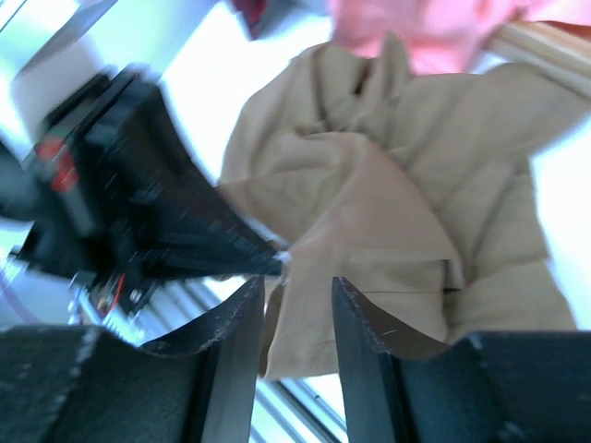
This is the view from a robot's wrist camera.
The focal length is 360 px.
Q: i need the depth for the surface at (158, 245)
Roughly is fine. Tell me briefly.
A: Its depth is about 194mm.
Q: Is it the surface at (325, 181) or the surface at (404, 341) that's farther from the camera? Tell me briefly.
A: The surface at (325, 181), it's more distant.
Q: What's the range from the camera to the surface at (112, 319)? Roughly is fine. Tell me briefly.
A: Depth: 504mm.
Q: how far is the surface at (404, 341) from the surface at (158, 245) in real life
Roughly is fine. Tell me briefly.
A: ~153mm
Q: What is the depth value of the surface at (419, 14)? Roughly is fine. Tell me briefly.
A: The camera is 385mm from the surface at (419, 14).
